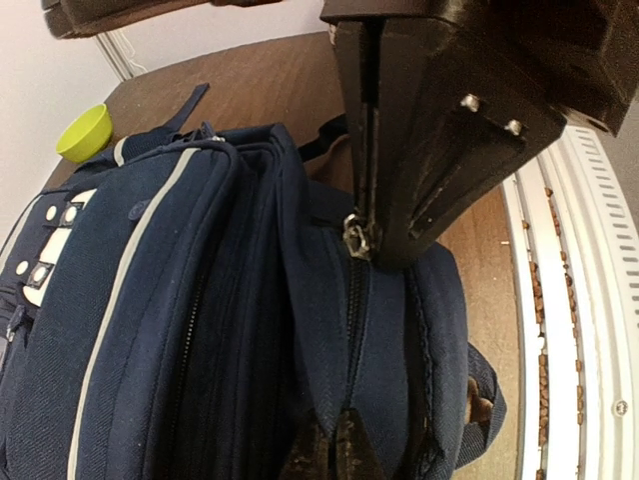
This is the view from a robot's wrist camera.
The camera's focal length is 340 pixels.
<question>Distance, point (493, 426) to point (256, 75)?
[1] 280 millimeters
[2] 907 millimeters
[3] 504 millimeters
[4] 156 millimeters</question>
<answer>3</answer>
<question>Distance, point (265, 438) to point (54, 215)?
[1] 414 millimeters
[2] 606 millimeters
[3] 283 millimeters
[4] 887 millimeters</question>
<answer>3</answer>
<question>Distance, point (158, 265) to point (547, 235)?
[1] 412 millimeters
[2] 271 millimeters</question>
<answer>2</answer>
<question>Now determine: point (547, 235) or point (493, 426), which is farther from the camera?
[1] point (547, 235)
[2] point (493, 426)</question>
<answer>1</answer>
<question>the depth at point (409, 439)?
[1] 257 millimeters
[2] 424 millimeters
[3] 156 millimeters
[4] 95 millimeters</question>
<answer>4</answer>
